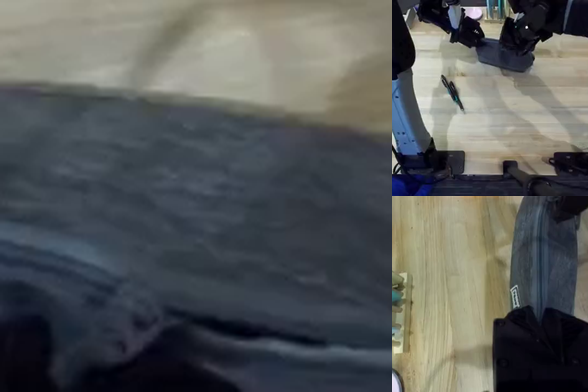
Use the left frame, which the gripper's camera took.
Input: How far does the camera sit from the spot at pixel (x=334, y=161) in m?
Output: The spot at pixel (x=334, y=161) sits about 0.241 m away.
Input: Work out how far the bag located at (x=245, y=215) is from the camera's viewpoint. Answer in m.
Output: Looks like 0.220 m.
Input: What's the depth to the spot at pixel (x=115, y=309) in m?
Output: Roughly 0.199 m from the viewpoint.
Input: How far is the spot at pixel (x=334, y=161) from the bag located at (x=245, y=215) in m?
Output: About 0.034 m apart.
Input: Can you tell me which is farther away, the spot at pixel (x=90, y=80) or the spot at pixel (x=370, y=197)?
Output: The spot at pixel (x=90, y=80), it's more distant.
